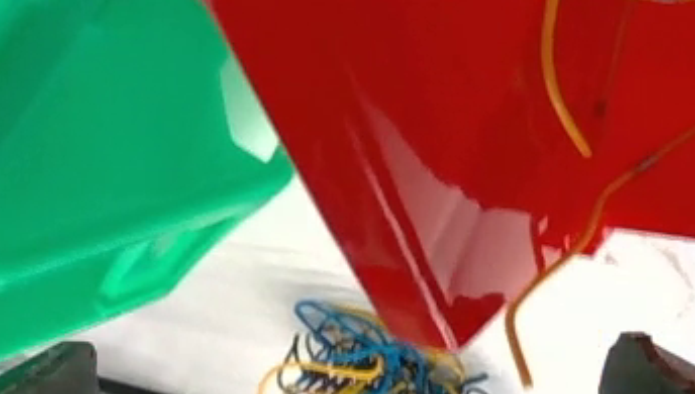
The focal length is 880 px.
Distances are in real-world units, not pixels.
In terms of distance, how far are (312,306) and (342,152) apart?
0.26 m

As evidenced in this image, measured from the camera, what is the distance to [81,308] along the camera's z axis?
0.27 m

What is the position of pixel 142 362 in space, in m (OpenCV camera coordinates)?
(-0.126, 0.102, 0.532)

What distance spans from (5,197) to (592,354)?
19.1 cm

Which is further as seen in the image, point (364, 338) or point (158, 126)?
point (364, 338)

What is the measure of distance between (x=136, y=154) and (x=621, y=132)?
95mm

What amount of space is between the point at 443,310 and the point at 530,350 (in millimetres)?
208

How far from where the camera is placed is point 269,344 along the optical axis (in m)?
0.40

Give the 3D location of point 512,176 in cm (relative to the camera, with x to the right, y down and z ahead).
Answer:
(2.0, -0.2, 10.8)

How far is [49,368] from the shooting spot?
4.83 inches

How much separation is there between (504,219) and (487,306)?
1.1 centimetres

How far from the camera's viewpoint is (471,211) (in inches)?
3.94

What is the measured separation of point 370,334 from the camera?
1.056 ft

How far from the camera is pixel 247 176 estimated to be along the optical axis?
18.5 cm

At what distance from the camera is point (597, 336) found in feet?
0.88

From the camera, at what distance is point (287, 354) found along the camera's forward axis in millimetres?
396

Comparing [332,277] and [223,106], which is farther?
[332,277]

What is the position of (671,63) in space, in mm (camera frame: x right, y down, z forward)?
(48, -20, 130)

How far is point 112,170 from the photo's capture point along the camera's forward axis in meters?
0.17
